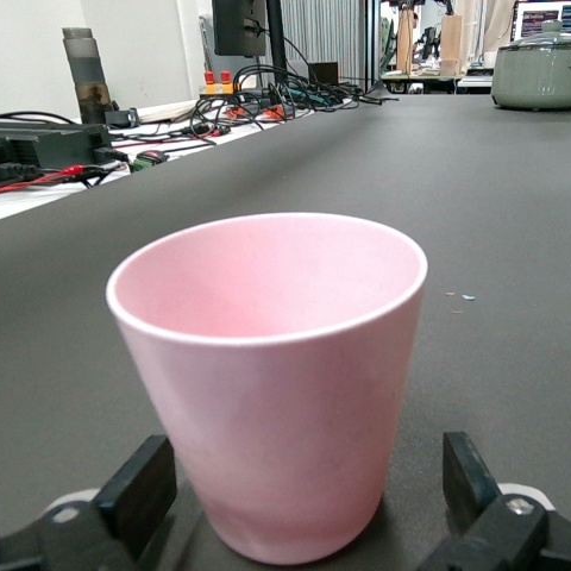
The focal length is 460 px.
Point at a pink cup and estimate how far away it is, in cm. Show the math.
Pixel: (267, 324)
Endpoints: (239, 218), (371, 516)
Apparent size = √((371 - 239)² + (516 - 218)²) = 326 px
Actual size ≈ 9.7 cm
Depth = focal length · actual size / apparent size = 460 · 9.7 / 326 = 13.7 cm
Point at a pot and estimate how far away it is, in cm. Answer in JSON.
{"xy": [546, 70], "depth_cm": 105.3}
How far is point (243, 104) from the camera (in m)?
1.22
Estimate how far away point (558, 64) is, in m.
1.04
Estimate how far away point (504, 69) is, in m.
1.12
